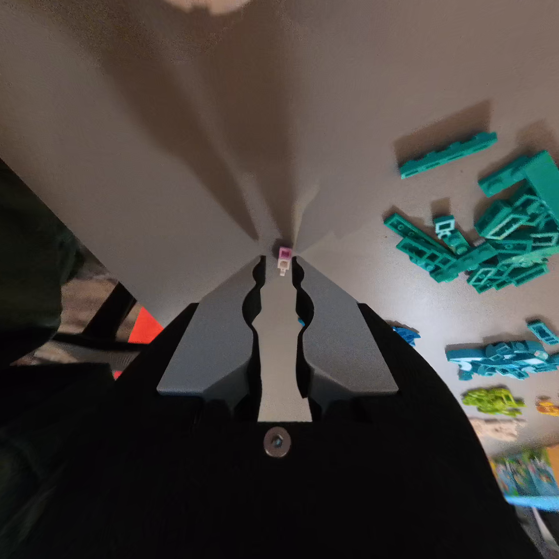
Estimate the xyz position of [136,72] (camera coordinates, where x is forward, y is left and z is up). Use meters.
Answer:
(0.096, 0.059, 0.085)

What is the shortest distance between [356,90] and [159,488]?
0.428 feet

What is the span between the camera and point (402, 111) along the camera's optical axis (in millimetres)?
91

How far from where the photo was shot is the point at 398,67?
0.08 metres

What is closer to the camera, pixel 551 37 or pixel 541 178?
pixel 551 37

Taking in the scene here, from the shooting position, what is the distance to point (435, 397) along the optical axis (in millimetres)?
62

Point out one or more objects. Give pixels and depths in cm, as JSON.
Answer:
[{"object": "table", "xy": [151, 121], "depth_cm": 11.0}, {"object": "coloured box", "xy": [523, 481], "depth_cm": 41.4}]

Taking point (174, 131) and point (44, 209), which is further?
point (44, 209)

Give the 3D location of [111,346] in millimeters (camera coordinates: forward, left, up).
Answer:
(359, 258, -102)

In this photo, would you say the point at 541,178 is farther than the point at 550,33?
Yes

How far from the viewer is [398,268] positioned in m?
0.15

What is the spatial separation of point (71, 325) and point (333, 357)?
2.70 m

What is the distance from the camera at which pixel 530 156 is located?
9.5 cm

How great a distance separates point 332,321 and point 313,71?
9.3 centimetres

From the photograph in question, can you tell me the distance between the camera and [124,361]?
36.9 cm

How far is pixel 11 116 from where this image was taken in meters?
0.12

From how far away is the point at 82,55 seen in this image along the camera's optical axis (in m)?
0.10

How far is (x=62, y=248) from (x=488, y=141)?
0.39 metres
